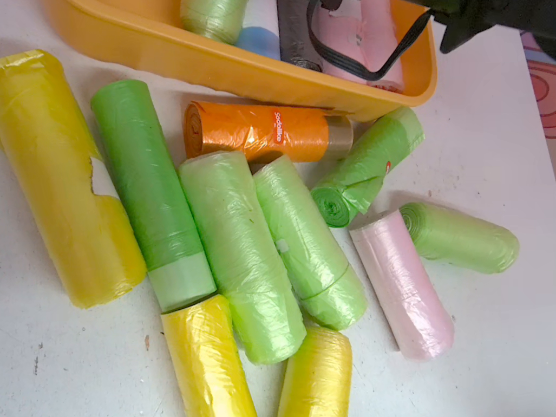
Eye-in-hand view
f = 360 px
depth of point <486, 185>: 519 mm
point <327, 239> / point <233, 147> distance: 98 mm
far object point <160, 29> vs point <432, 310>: point <432, 310>
